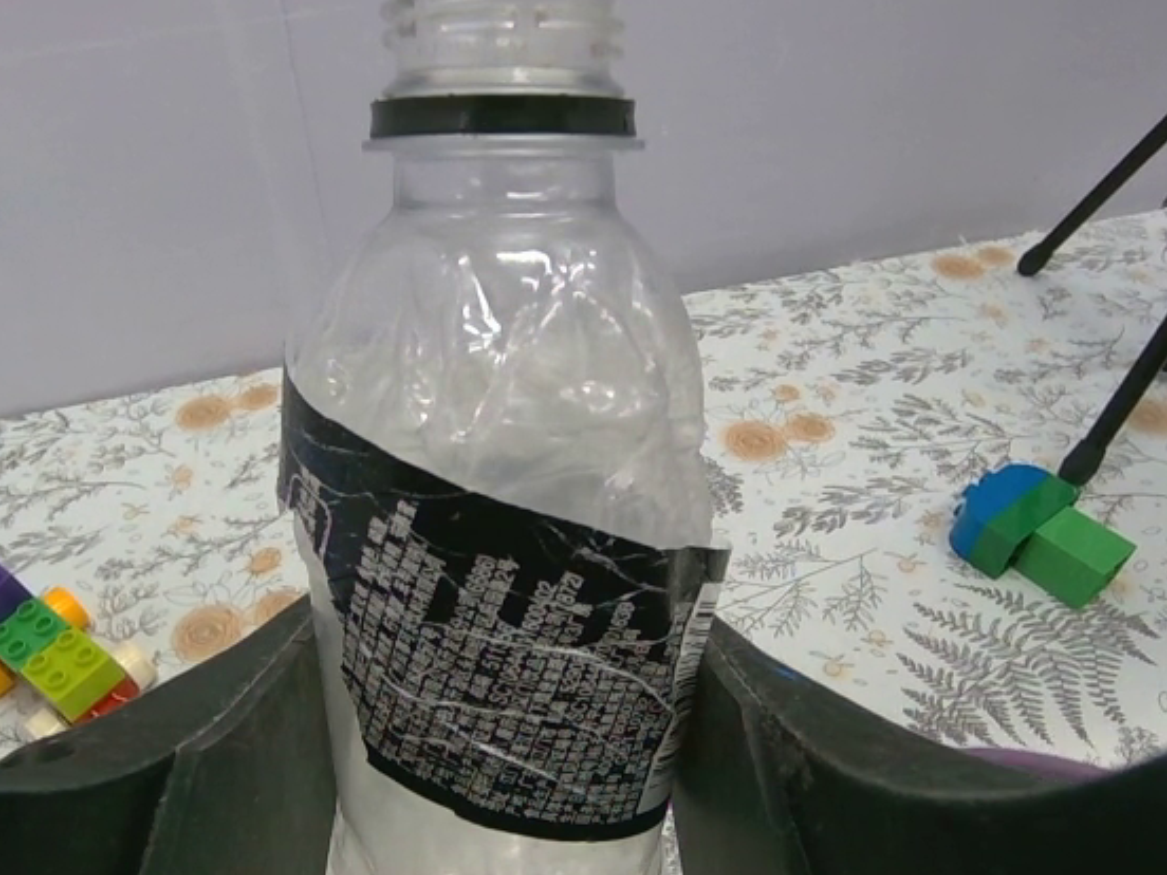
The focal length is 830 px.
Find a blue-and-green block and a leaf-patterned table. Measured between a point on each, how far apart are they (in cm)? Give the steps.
Blue-and-green block: at (1041, 533), depth ≈ 43.9 cm
Leaf-patterned table: at (848, 601), depth ≈ 45.4 cm
Offset in the image plane ≈ 10.5 cm
Depth offset = 45.4 − 43.9 = 1.5 cm
Total distance = √(offset in the image plane² + depth offset²) = √(10.5² + 1.5²) = 10.6 cm
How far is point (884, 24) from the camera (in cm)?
58.2
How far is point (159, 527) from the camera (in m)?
0.523
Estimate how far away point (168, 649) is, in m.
0.457
